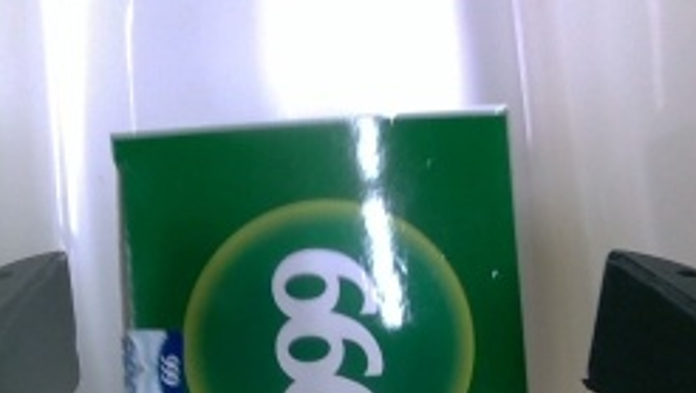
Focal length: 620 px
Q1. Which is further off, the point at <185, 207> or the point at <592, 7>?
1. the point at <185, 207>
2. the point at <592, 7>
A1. 2. the point at <592, 7>

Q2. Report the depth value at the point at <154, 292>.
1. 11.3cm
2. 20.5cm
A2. 1. 11.3cm

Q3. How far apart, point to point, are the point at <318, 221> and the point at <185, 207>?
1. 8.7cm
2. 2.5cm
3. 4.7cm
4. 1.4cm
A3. 2. 2.5cm

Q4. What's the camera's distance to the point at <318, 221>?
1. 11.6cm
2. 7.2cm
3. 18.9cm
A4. 1. 11.6cm

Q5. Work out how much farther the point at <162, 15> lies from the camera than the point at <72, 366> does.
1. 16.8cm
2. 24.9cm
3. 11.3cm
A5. 3. 11.3cm

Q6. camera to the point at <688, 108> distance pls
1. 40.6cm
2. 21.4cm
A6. 2. 21.4cm

